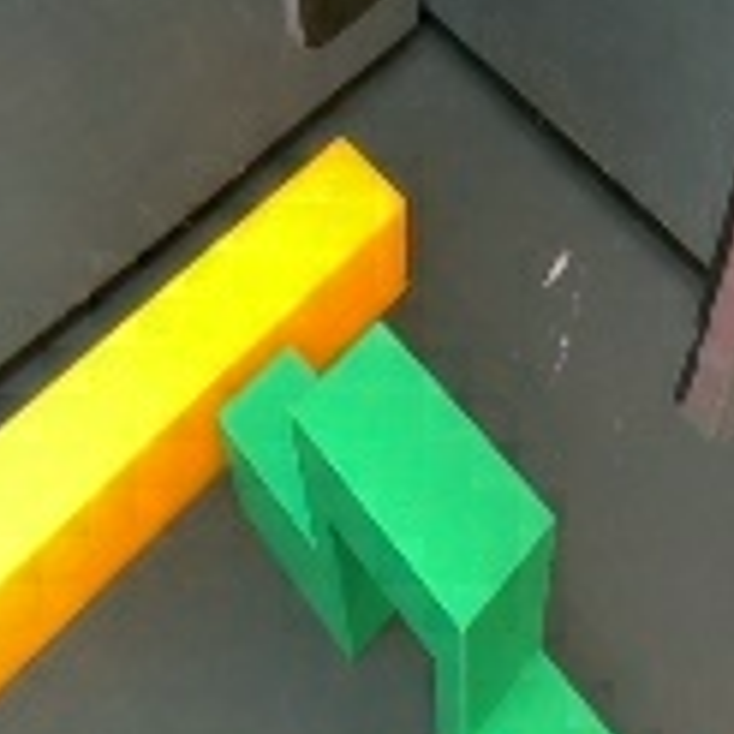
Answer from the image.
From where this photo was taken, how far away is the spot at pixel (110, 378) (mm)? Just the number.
317
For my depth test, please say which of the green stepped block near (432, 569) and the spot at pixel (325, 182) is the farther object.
spot at pixel (325, 182)
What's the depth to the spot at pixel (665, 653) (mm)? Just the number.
298
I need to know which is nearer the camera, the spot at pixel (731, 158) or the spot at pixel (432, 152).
spot at pixel (731, 158)
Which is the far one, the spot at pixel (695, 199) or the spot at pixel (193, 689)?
spot at pixel (695, 199)
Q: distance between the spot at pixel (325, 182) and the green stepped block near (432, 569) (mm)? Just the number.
170
